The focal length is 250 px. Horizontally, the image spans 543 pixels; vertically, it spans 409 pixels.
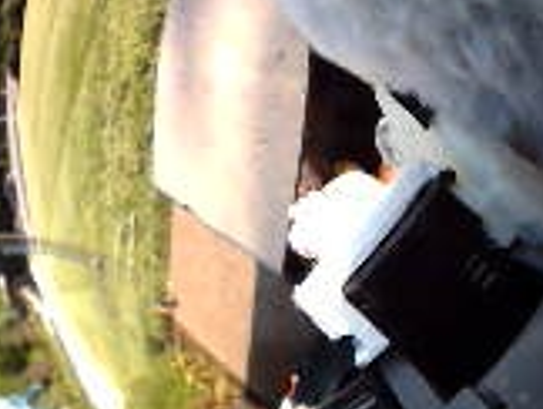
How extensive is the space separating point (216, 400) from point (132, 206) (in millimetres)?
1612

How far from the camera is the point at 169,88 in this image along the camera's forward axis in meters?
0.45

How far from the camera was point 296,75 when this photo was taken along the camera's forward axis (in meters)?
0.31

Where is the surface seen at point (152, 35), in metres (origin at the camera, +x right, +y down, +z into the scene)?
(-0.677, -0.977, 1.169)

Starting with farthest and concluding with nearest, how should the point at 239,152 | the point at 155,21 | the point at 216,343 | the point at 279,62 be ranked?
the point at 216,343, the point at 155,21, the point at 239,152, the point at 279,62

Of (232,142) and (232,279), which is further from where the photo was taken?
(232,279)

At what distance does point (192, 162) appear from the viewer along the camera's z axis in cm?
47.5

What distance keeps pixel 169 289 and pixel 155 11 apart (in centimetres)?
192.1

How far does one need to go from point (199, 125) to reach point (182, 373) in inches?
81.90

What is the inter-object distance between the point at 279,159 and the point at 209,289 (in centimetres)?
133.8

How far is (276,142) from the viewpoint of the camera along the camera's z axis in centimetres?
36.0

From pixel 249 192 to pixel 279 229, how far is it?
0.08 meters

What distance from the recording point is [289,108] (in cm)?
33.1

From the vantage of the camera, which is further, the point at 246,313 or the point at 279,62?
the point at 246,313

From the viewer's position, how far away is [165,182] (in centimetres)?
54.9

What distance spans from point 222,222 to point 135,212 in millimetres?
1595

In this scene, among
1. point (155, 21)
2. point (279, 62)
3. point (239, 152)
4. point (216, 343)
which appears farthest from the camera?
point (216, 343)

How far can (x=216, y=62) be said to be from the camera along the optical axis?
37.3 cm

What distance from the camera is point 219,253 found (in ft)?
4.43

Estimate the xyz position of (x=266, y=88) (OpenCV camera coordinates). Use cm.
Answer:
(-0.4, -16.5, 34.1)

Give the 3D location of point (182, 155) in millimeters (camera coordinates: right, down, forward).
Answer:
(-179, -97, 488)

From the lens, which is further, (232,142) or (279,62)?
(232,142)

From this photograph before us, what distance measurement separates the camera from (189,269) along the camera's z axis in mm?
1565
